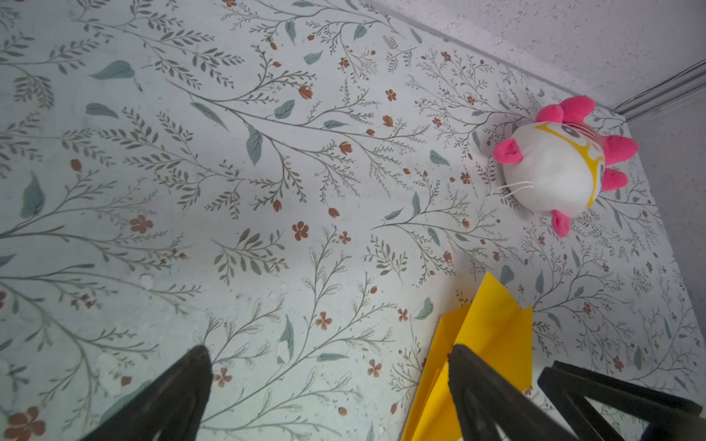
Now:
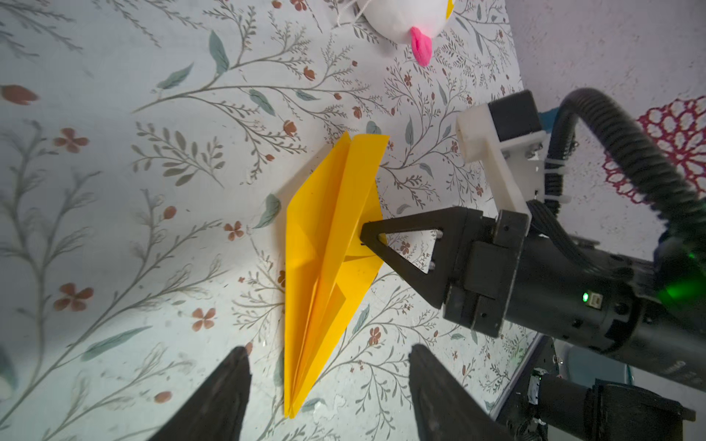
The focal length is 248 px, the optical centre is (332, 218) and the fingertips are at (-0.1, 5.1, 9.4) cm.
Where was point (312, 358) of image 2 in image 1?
out of view
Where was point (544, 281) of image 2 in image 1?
out of view
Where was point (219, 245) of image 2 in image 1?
[392, 321]
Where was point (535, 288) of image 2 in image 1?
out of view
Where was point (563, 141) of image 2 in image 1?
out of view
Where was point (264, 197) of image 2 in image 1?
[424, 299]
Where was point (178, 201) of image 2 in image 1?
[379, 284]
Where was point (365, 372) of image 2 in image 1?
out of view
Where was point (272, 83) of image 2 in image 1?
[442, 226]
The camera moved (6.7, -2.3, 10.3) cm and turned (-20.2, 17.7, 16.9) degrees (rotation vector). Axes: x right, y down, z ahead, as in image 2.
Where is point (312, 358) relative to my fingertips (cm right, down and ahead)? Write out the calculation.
Match in image 1: out of view, so can't triangulate
Depth ~ 17.8 cm
Right of the camera ~ -1.5 cm
Down from the camera ~ 9.4 cm
Offset = (right, down, depth) - fingertips = (-1.5, 9.4, 17.8) - (-0.1, 5.1, 9.4) = (-1.4, 4.3, 8.4) cm
If I closed now, would that point be between the fingertips? no
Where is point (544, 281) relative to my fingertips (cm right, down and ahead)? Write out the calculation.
Match in image 1: out of view, so can't triangulate
Depth ~ 14.0 cm
Right of the camera ~ 12.1 cm
Down from the camera ~ 3.3 cm
Offset = (right, down, depth) - fingertips = (12.1, 3.3, 14.0) - (-0.1, 5.1, 9.4) = (12.2, -1.8, 4.6) cm
If I closed now, would that point be between the fingertips? no
